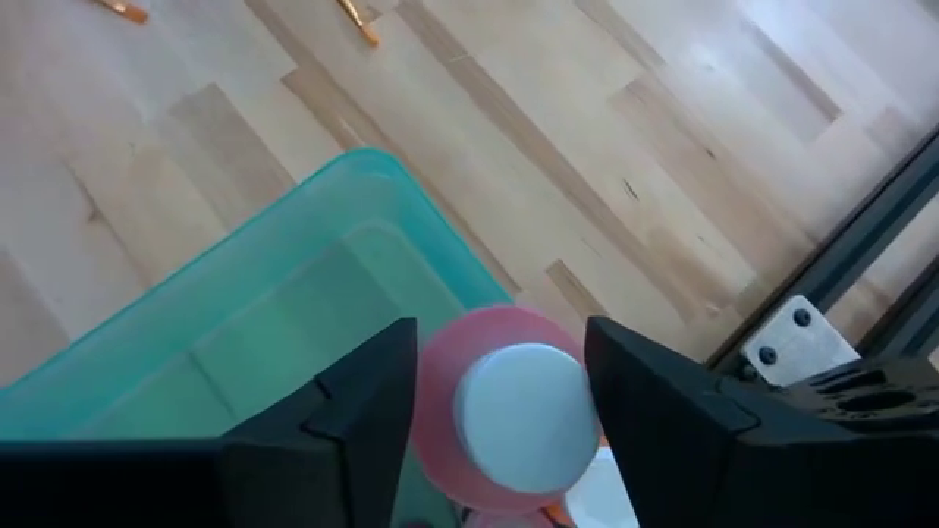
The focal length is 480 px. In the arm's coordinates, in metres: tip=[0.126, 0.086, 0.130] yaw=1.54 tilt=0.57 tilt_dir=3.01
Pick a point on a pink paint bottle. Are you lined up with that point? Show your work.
Pink paint bottle: at (439, 439)
Going straight down, the gripper lands at: (513, 341)
Error right in the image ≈ -0.016 m
Error up in the image ≈ -0.022 m
Image right, in the arm's axes = (cos(yaw), sin(yaw)) = (cos(1.54), sin(1.54)) = (0.031, 1.000)
Image up, in the arm's axes = (-sin(yaw), cos(yaw)) = (-1.000, 0.031)
Move = error right · image right + error up · image up = -0.016 · (0.031, 1.000) + (-0.022) · (-1.000, 0.031) = (0.022, -0.017) m
Goal = tip + move = (0.126, 0.086) + (0.022, -0.017) = (0.148, 0.069) m
Distance to move = √(0.022² + (-0.017)²) = 0.028 m
Lined up (within 0.02 m)? 0.028 ≥ 0.02, so no
